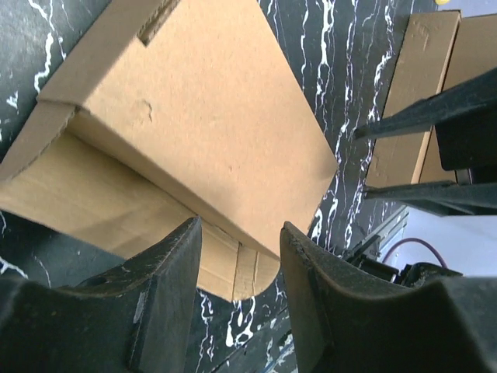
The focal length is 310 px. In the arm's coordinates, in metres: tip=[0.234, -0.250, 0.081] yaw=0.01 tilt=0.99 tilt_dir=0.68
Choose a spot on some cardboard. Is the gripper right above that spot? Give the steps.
Cardboard: at (397, 161)
Going straight down, the gripper lands at: (207, 215)
Offset right in the image ≈ 0.367 m
Offset up in the image ≈ -0.037 m, ignoring height (the point only appears above the landing spot because of the viewpoint)
Image right, in the arm's axes = (cos(yaw), sin(yaw)) = (cos(0.01), sin(0.01)) = (1.000, 0.010)
Image up, in the arm's axes = (-sin(yaw), cos(yaw)) = (-0.010, 1.000)
Move = offset right × image right + offset up × image up = 0.367 × (1.000, 0.010) + (-0.037) × (-0.010, 1.000) = (0.367, -0.033) m
Goal = tip + move = (0.234, -0.250) + (0.367, -0.033) = (0.601, -0.283) m
Length of the move = √(0.367² + (-0.033)²) = 0.368 m
Lined up (within 0.02 m)? 0.368 ≥ 0.02, so no
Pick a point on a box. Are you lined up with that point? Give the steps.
Box: at (183, 92)
Going straight down, the gripper lands at: (207, 215)
Offset right in the image ≈ -0.019 m
Offset up in the image ≈ 0.063 m
Image right, in the arm's axes = (cos(yaw), sin(yaw)) = (cos(0.01), sin(0.01)) = (1.000, 0.010)
Image up, in the arm's axes = (-sin(yaw), cos(yaw)) = (-0.010, 1.000)
Move = offset right × image right + offset up × image up = -0.019 × (1.000, 0.010) + 0.063 × (-0.010, 1.000) = (-0.020, 0.063) m
Goal = tip + move = (0.234, -0.250) + (-0.020, 0.063) = (0.214, -0.187) m
Length of the move = √((-0.020)² + 0.063²) = 0.066 m
Lined up (within 0.02 m)? 0.066 ≥ 0.02, so no
